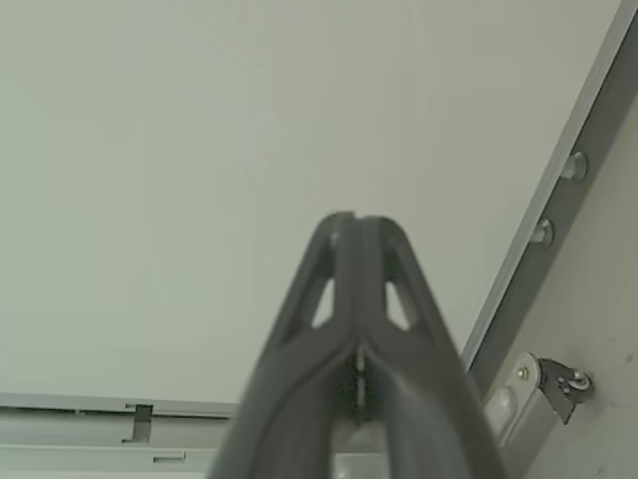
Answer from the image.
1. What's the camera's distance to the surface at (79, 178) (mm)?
About 709 millimetres.
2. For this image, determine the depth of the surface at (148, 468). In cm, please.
82.0 centimetres from the camera.
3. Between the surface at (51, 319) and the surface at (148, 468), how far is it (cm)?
19.7 centimetres or so.
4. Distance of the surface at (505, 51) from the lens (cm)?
Around 68.5 centimetres.
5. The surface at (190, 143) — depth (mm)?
It's roughly 707 millimetres from the lens.
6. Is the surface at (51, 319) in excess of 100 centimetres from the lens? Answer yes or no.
No
